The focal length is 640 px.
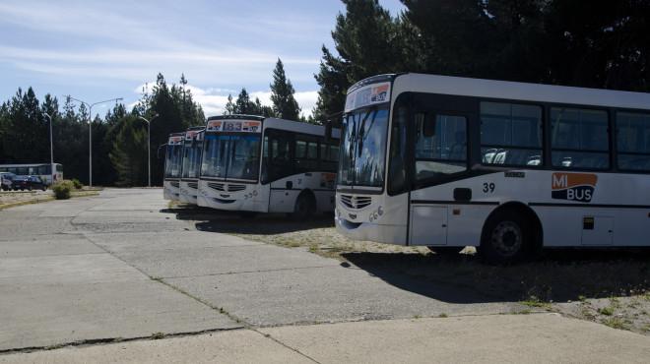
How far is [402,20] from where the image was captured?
27250mm

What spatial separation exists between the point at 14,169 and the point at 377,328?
2904 inches

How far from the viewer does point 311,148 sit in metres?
21.0

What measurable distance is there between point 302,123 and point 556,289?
12.8m

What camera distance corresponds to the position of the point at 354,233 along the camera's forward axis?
11383 millimetres

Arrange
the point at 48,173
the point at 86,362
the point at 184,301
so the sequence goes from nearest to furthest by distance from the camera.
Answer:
the point at 86,362 < the point at 184,301 < the point at 48,173

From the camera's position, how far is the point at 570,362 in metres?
5.76

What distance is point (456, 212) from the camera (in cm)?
1086

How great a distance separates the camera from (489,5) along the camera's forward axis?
73.4 feet

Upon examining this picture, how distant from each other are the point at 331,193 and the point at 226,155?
12.5 feet

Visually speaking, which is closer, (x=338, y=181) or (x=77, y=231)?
(x=338, y=181)

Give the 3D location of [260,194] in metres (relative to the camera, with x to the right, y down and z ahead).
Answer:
(-1.95, 0.37, 19.48)

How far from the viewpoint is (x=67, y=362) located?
5.42m

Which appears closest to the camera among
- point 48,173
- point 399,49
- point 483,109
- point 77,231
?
point 483,109

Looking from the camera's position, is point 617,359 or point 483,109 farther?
point 483,109

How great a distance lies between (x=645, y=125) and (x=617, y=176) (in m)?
1.35

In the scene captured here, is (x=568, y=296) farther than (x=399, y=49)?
No

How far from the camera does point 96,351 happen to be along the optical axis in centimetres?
573

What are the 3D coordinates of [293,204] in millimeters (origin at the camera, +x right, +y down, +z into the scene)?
(-983, 702, 20406)

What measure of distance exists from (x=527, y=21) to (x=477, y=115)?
11.6m

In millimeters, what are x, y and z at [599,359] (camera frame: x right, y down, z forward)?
(2490, 1614, 5848)

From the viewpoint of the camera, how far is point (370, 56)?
28453 millimetres

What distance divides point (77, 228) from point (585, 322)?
14456mm
